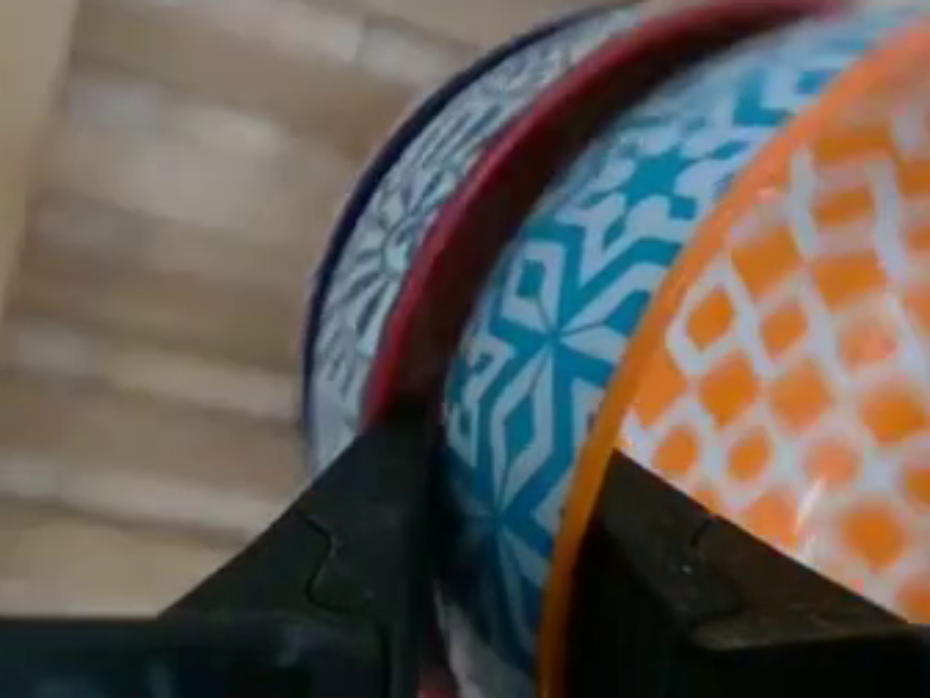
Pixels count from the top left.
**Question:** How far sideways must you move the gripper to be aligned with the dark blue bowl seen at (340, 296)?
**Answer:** Left 1.8 cm.

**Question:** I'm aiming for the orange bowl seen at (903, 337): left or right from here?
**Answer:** Right.

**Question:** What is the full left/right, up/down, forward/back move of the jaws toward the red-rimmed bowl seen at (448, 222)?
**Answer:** Left 0.5 cm, up 2.8 cm, back 0.2 cm.

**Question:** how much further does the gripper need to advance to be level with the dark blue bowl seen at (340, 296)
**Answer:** 1.1 cm.

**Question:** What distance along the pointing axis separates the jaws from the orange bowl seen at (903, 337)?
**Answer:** 2.9 cm.

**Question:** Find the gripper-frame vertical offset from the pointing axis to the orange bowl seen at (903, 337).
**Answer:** Up 0.1 cm.

